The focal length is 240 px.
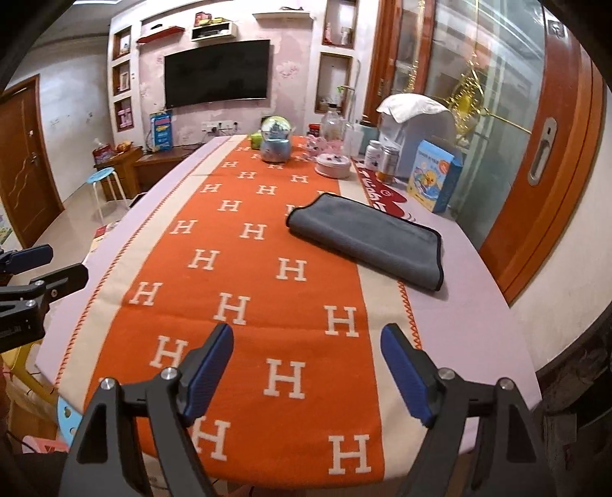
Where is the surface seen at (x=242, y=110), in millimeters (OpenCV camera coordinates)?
(-641, -1527, 1919)

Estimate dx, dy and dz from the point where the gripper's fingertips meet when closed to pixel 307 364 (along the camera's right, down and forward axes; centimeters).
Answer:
(0.0, 8.4, 13.1)

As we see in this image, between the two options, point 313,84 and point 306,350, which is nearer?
point 306,350

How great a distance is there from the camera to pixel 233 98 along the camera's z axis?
1.785 meters

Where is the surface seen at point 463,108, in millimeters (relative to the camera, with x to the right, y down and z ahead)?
(495, -488, 495)

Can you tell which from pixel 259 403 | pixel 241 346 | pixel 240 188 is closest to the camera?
pixel 259 403

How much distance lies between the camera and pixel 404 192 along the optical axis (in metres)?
0.645

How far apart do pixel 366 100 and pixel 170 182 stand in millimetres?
1547

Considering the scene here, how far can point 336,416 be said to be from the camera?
215 mm

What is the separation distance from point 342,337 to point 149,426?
274mm

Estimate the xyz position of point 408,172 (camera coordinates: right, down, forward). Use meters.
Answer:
(0.340, -0.301, 0.692)

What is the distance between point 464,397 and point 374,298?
0.938 ft

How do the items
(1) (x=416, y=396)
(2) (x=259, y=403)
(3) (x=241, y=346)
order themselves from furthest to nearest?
(3) (x=241, y=346) → (2) (x=259, y=403) → (1) (x=416, y=396)

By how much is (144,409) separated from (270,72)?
2464 millimetres

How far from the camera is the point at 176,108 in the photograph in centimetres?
182.2

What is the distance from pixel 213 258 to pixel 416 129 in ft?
2.216

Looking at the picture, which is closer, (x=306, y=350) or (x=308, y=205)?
(x=306, y=350)

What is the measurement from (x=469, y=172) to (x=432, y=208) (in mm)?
334

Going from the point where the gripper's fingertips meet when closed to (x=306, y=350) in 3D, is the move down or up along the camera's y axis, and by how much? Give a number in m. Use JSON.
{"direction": "down", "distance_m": 0.071}

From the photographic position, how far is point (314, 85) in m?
1.682

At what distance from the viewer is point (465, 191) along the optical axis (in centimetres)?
71.0

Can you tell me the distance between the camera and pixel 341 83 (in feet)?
5.676

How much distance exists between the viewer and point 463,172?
2.272ft

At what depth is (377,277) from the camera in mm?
376

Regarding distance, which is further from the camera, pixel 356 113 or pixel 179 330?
pixel 356 113

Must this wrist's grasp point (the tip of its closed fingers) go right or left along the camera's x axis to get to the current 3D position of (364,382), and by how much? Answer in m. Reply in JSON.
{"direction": "right", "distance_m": 0.067}

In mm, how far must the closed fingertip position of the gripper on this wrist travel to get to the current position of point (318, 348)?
165
